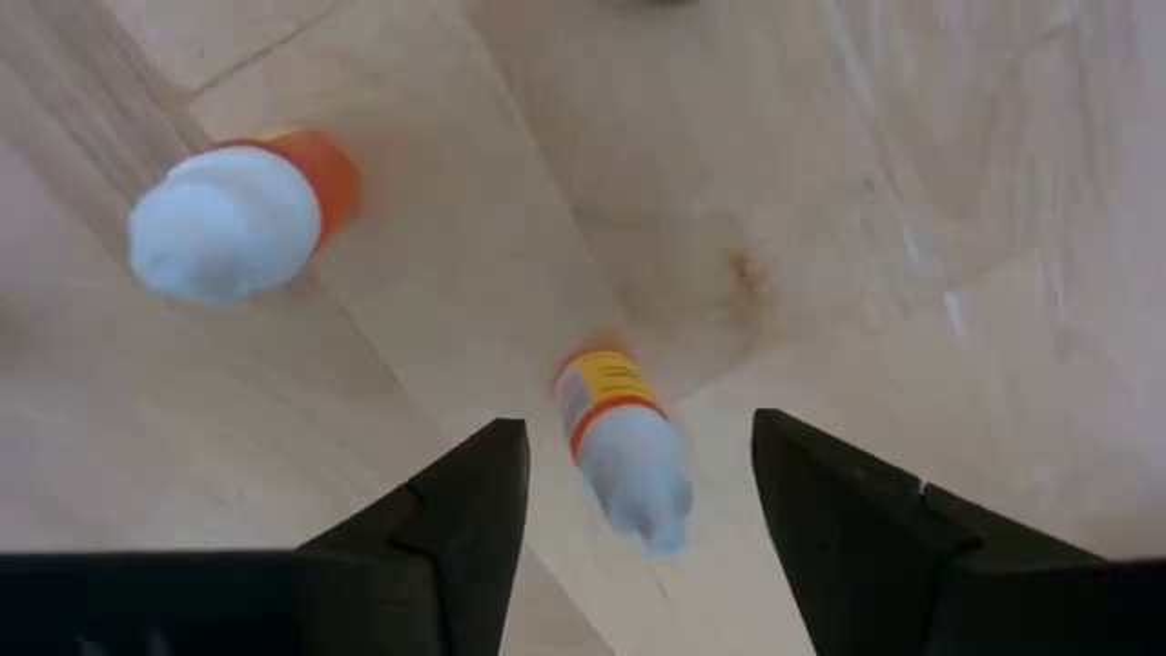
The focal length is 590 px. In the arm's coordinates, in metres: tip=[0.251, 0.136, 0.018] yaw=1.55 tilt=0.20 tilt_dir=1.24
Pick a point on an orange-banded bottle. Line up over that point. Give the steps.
Orange-banded bottle: pixel (625, 443)
Going straight down, the gripper lands at: (642, 430)
Offset right in the image ≈ -0.006 m
Offset up in the image ≈ 0.005 m (as if seen from straight overhead; perspective puts the point's pixel below the landing spot)
Image right, in the arm's axes = (cos(yaw), sin(yaw)) = (cos(1.55), sin(1.55)) = (0.021, 1.000)
Image up, in the arm's axes = (-sin(yaw), cos(yaw)) = (-1.000, 0.021)
Move = offset right × image right + offset up × image up = -0.006 × (0.021, 1.000) + 0.005 × (-1.000, 0.021) = (-0.005, -0.006) m
Target = tip + move = (0.251, 0.136) + (-0.005, -0.006) = (0.246, 0.130) m
Distance to move = √((-0.005)² + (-0.006)²) = 0.008 m
Lined up before moving (within 0.02 m)? 0.008 < 0.02, so yes
